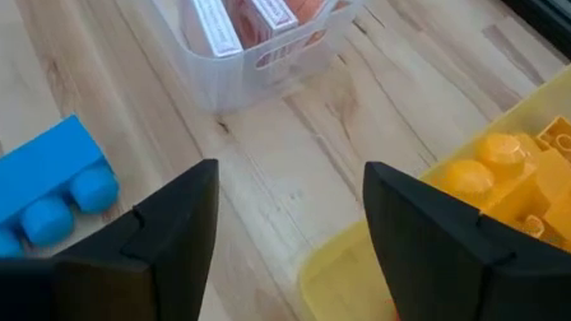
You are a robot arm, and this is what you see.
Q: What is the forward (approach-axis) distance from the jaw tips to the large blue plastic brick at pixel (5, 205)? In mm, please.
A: 111 mm
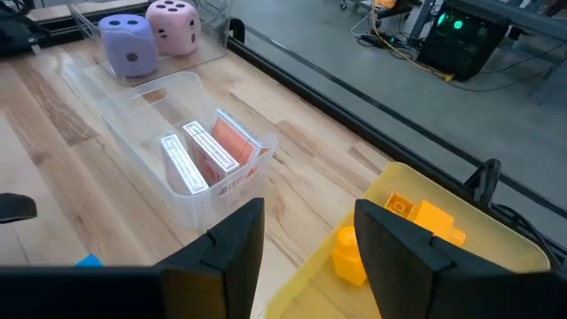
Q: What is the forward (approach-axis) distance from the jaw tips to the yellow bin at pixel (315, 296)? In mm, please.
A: 141 mm
